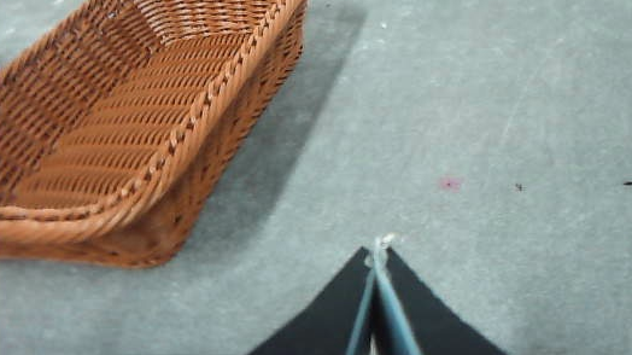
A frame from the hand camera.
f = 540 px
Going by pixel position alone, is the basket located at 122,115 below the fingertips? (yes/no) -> No.
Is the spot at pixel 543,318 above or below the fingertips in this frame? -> Below.
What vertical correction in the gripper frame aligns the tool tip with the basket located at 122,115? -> 4.4cm down.
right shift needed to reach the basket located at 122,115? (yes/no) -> No.
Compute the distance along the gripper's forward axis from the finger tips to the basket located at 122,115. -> 26.0cm forward.
